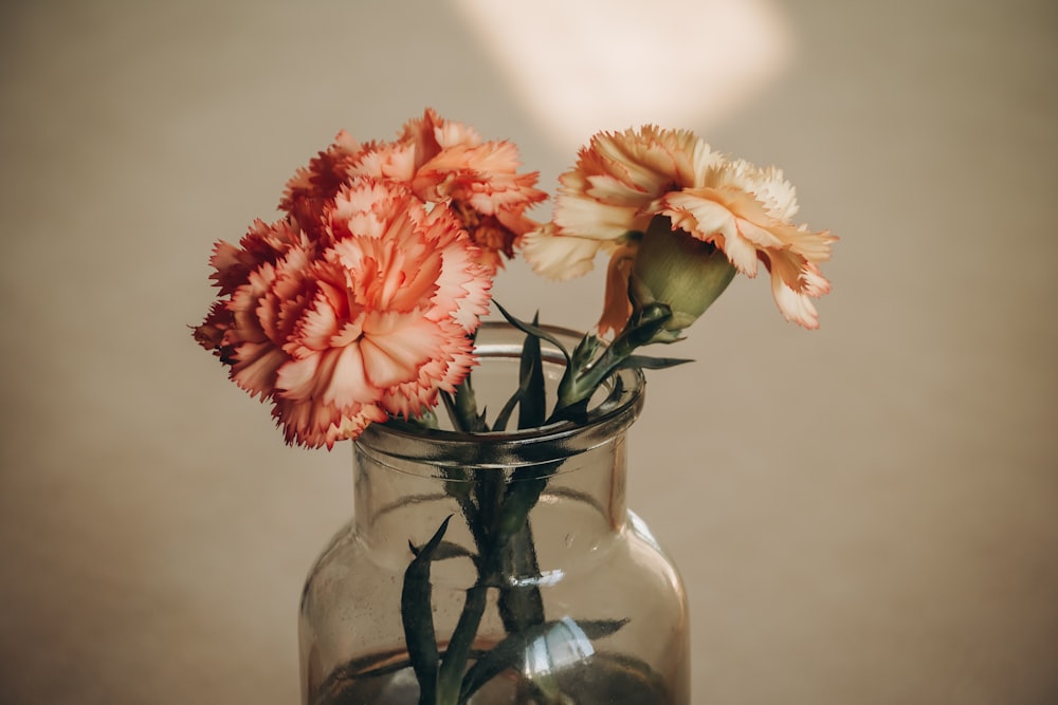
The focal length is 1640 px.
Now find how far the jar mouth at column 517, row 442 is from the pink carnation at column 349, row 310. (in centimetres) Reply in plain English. About 5.6 centimeters apart.
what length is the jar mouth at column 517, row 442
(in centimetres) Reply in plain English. I'd put the jar mouth at column 517, row 442 at 6.8 centimeters.
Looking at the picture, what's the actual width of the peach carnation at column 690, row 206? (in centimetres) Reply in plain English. Probably around 6.3 centimeters.
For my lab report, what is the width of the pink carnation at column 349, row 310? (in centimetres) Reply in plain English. Close to 5.7 centimeters.
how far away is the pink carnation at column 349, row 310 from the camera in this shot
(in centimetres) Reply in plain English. The camera is 34.0 centimeters from the pink carnation at column 349, row 310.
